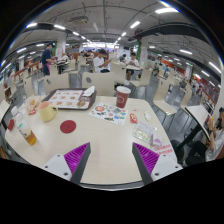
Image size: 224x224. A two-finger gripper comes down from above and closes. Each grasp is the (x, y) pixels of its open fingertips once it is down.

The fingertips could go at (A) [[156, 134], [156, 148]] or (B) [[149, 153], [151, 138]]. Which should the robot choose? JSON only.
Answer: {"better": "A", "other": "finger_hits_object"}

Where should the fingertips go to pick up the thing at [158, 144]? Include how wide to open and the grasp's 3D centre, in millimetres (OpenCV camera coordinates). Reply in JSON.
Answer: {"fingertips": [[148, 143], [162, 143]], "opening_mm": 87, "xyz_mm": [218, 158, 374]}

